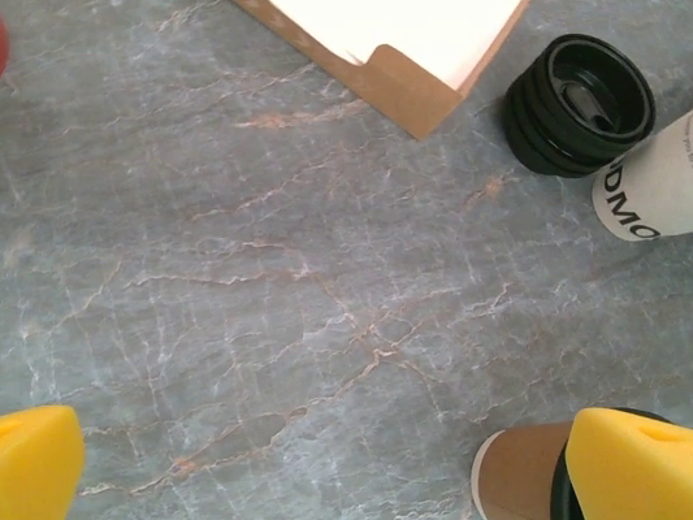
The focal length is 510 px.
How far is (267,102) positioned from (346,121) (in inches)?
2.18

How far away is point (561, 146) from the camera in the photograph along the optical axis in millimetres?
349

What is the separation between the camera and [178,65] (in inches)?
12.45

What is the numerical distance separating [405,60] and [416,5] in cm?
8.2

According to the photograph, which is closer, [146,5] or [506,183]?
[146,5]

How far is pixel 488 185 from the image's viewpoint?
1.221 ft

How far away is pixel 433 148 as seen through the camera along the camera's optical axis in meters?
0.365

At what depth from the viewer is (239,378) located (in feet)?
0.926

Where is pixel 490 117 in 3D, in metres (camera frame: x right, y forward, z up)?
(0.109, 0.389, 0.108)

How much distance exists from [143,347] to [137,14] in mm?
212

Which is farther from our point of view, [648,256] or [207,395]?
[648,256]

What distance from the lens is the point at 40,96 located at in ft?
0.928

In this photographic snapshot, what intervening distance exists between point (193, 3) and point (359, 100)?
130 millimetres

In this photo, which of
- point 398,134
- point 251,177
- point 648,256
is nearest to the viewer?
point 251,177

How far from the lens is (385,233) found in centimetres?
33.5

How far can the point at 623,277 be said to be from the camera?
1.284ft

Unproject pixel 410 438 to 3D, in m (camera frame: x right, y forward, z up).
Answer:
(0.037, 0.306, -0.105)

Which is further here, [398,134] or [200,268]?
[398,134]

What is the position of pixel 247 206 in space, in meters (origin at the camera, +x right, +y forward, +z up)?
(-0.060, 0.308, 0.033)

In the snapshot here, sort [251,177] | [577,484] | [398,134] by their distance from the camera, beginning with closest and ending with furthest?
[577,484] < [251,177] < [398,134]

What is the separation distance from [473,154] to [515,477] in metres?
0.217

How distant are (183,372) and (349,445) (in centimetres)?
10.1

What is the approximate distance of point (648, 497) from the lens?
0.076 meters
